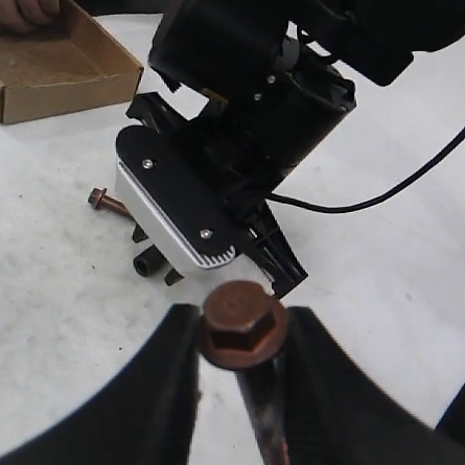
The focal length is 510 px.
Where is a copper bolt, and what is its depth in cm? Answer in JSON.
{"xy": [246, 322], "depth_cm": 10.1}
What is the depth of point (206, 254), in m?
0.24
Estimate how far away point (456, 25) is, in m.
0.23
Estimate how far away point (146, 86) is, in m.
0.59
